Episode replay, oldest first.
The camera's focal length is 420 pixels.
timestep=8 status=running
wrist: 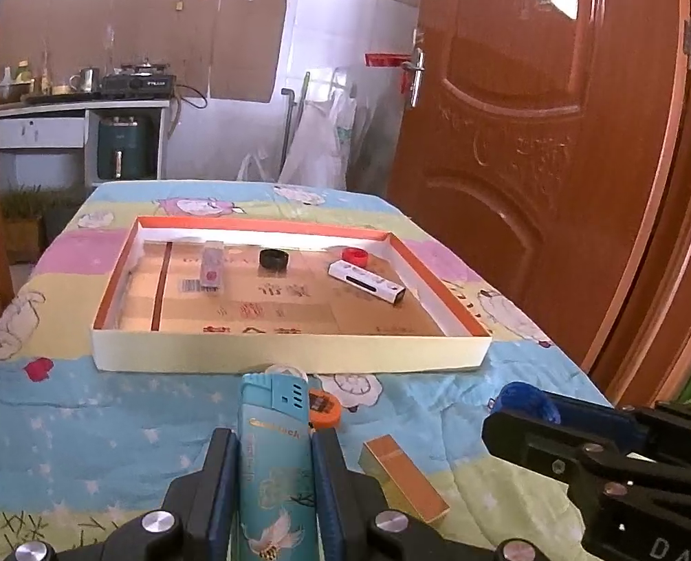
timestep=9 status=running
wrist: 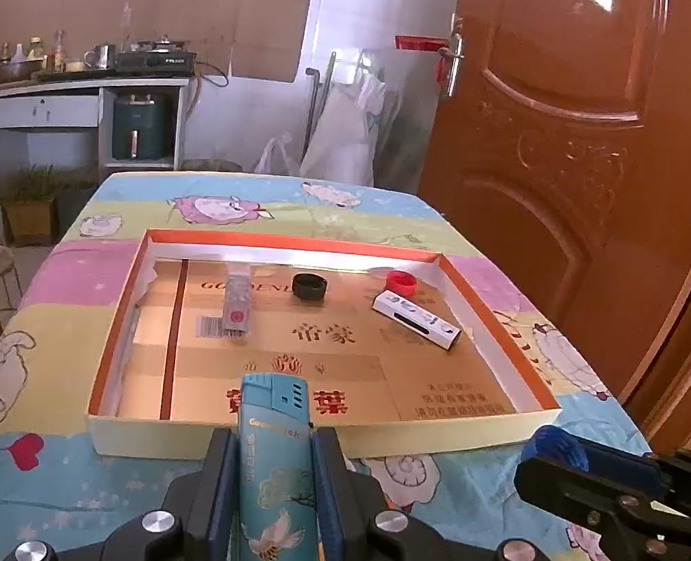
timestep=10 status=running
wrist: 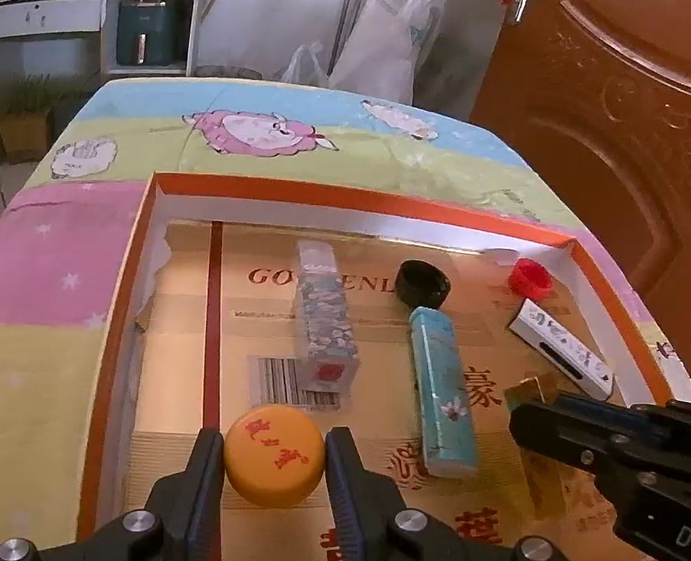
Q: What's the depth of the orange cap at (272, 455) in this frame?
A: 4.3 inches.
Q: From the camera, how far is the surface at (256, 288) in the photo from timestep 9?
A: 14.3 inches.
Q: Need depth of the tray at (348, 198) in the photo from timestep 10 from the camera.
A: 9.6 inches.
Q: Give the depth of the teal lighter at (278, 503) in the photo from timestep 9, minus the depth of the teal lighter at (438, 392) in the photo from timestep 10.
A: -2.6 inches.
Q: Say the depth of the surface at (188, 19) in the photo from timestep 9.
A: 66.5 inches.
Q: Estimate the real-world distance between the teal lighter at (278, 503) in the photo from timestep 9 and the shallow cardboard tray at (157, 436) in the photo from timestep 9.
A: 4.4 inches.
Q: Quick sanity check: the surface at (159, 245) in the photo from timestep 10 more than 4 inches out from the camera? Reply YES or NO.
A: YES.
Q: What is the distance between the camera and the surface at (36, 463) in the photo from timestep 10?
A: 4.3 inches.
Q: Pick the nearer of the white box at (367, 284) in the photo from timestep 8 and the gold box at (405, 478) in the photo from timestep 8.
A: The gold box.
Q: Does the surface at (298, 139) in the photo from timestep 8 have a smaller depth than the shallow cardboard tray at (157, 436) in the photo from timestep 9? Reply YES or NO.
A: NO.
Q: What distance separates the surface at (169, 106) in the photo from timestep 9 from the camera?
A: 60.7 inches.
